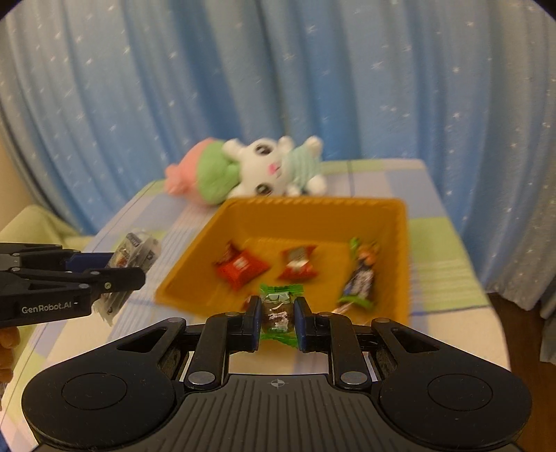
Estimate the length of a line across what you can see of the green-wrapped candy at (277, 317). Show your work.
True size ≈ 3.0 cm
Endpoints: (275, 340), (282, 285)
Size in the image = sqrt((282 - 275)^2 + (340 - 285)^2) = 55 px
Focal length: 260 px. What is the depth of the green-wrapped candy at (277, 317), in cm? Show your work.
Distance from the camera = focal length * true size / size in the image = 260 * 3.0 / 55 = 14.2 cm
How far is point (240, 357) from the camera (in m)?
0.278
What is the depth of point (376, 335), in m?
0.081
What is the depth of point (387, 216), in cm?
32.4
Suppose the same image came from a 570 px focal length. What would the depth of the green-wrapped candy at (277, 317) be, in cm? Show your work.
Distance from the camera = focal length * true size / size in the image = 570 * 3.0 / 55 = 31.1 cm
